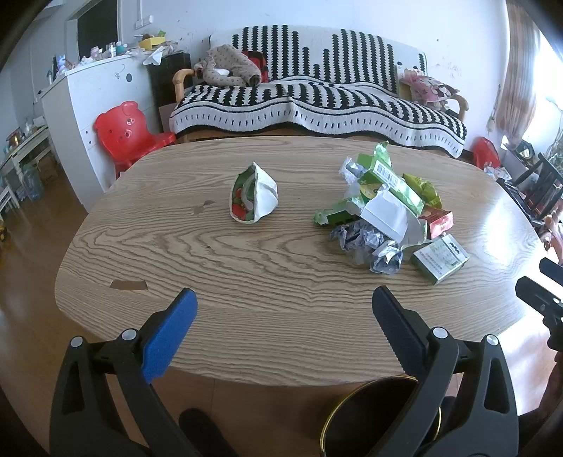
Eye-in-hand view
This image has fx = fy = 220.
### Need the camera-distance difference: the spot at pixel (113, 291) minus the spot at pixel (184, 328). I need it in millimeters.
130 mm

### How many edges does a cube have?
12 edges

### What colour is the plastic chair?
Red

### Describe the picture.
A gripper is over a wooden table with crumpled wrappers and small packages on it, in a room with a sofa under a black-and-white striped cover.

### Give me the direct distance from the wooden table at (246, 267) to the spot at pixel (170, 256). I need it in millimeters.
110 mm

### What's the camera depth reading for the wooden table at (246, 267) in millimeters?
256 mm

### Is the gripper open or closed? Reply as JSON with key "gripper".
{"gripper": "open"}

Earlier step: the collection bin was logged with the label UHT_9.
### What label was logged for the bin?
UHT_9

### camera to the spot at pixel (368, 364) longer than camera to the spot at pixel (177, 175)? Yes or no?
no

